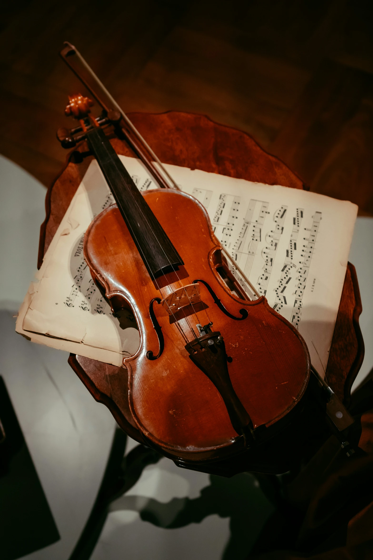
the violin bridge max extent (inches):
1.7
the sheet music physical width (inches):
16.2
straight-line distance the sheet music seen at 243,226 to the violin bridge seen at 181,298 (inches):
7.0
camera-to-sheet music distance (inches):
25.0
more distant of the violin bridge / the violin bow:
violin bow
